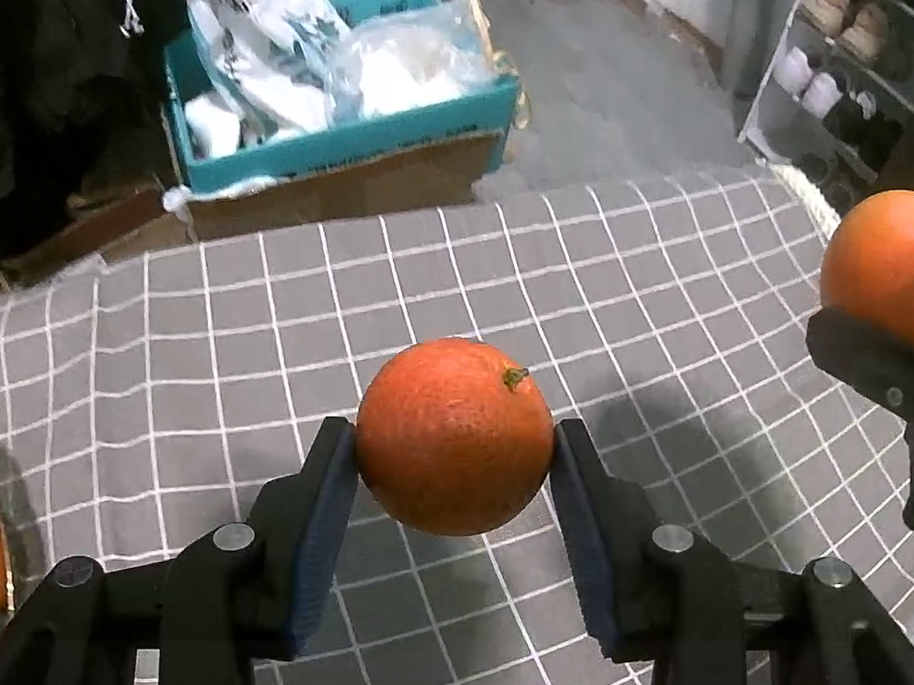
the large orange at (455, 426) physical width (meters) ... 0.040
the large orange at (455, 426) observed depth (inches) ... 4.1
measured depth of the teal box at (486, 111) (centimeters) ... 56.0
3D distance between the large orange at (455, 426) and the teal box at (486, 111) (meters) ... 0.503
